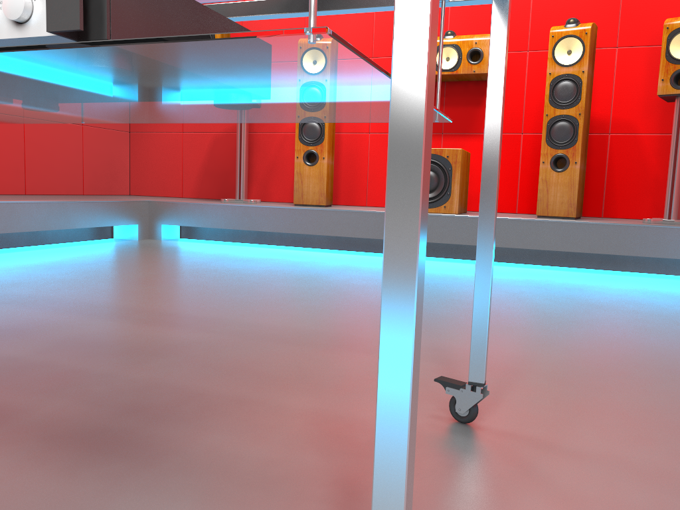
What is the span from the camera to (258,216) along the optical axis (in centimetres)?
348

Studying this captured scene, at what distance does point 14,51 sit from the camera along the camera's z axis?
0.51 metres

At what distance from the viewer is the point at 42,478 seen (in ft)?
2.38

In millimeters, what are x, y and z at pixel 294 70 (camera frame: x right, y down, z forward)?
(-42, -171, 545)

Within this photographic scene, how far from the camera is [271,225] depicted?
3459mm

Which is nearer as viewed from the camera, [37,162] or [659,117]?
[659,117]

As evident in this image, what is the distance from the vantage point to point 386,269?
402 millimetres

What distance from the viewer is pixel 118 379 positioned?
109 centimetres

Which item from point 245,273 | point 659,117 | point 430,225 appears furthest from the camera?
point 659,117

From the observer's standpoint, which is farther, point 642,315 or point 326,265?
point 326,265

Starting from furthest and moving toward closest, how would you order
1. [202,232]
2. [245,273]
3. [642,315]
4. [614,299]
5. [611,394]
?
[202,232], [245,273], [614,299], [642,315], [611,394]

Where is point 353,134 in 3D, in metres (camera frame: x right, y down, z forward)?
(0.09, -0.83, 4.06)

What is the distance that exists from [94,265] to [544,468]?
7.24 feet

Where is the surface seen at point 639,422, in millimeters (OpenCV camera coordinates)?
(498, 279, 979)

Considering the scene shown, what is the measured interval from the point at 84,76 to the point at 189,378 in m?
0.65

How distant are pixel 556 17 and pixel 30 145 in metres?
3.40

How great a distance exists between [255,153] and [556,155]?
2147 millimetres

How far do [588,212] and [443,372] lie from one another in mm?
2755

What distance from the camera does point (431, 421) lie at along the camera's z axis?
3.12ft

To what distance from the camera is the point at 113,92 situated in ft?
2.39

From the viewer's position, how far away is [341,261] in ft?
9.77

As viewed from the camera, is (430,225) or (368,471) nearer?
(368,471)

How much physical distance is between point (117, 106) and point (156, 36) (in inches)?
11.5
